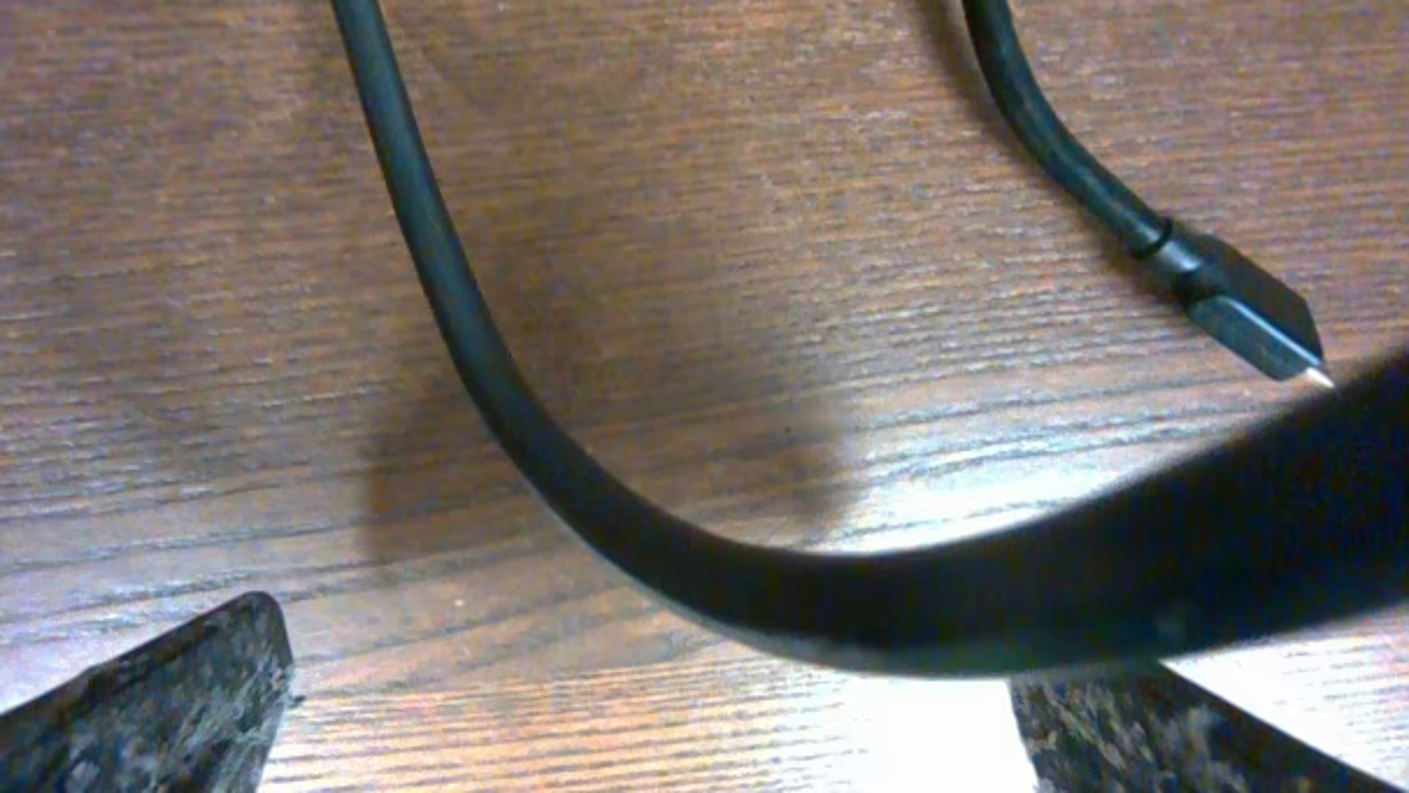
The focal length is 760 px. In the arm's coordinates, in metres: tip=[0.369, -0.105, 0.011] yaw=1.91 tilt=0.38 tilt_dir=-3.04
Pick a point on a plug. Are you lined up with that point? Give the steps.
Plug: pixel (1240, 303)
Where the gripper would land: (647, 579)
Gap right in the image ≈ 0.091 m
Gap up in the image ≈ 0.044 m
Image right, in the arm's axes = (cos(yaw), sin(yaw)) = (cos(1.91), sin(1.91)) = (-0.333, 0.943)
Image up, in the arm's axes = (-sin(yaw), cos(yaw)) = (-0.943, -0.333)
Move = gap right × image right + gap up × image up = 0.091 × (-0.333, 0.943) + 0.044 × (-0.943, -0.333) = (-0.072, 0.071) m
Target = tip + move = (0.369, -0.105) + (-0.072, 0.071) = (0.297, -0.034) m
Distance to move = √((-0.072)² + 0.071²) = 0.101 m
Lined up (within 0.02 m)? 0.101 ≥ 0.02, so no
